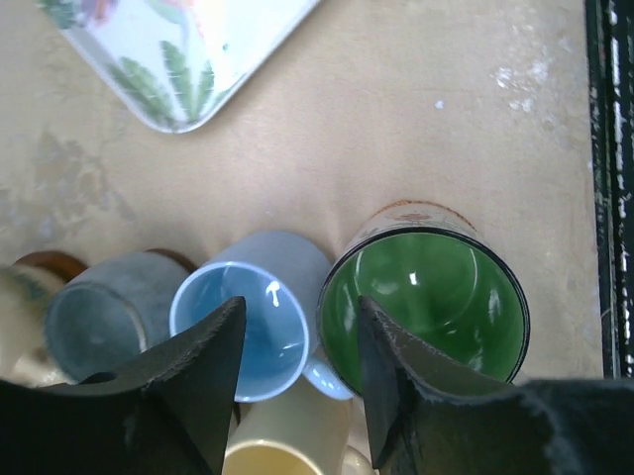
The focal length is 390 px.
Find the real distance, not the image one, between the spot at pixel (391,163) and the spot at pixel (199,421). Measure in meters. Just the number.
0.238
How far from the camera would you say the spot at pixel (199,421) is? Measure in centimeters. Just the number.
9.0
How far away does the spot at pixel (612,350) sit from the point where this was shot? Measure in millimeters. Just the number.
282
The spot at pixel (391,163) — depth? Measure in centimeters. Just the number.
29.0
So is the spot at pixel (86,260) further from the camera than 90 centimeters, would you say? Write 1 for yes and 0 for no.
0
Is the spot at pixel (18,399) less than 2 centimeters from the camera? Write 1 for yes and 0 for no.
0
